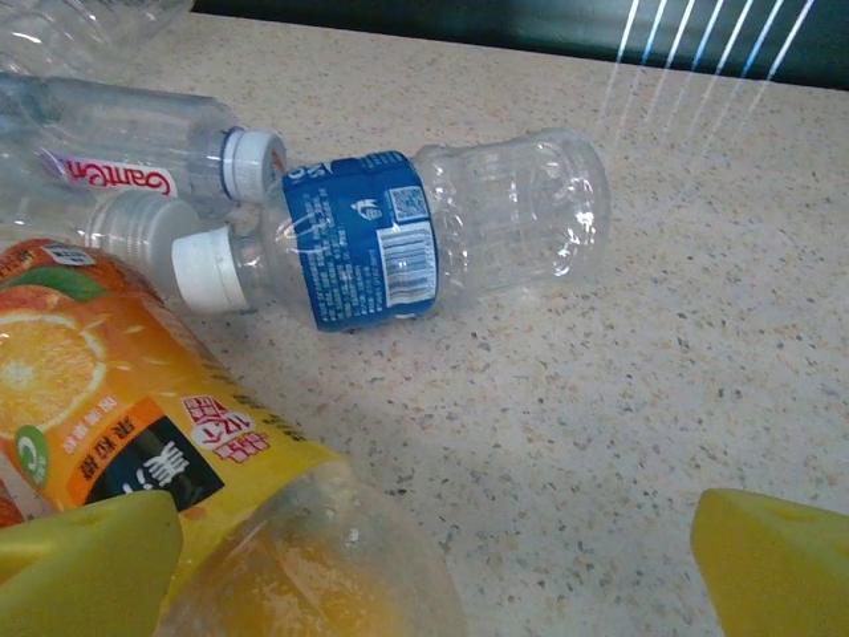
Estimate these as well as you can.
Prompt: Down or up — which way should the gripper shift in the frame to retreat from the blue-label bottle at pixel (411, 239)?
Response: down

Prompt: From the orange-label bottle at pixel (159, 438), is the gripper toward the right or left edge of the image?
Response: right

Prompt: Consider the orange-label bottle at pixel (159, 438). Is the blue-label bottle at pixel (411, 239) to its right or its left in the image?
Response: right

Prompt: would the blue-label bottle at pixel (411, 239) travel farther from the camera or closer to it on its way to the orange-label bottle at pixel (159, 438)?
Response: closer

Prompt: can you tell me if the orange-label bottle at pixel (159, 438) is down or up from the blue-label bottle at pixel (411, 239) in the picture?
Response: down

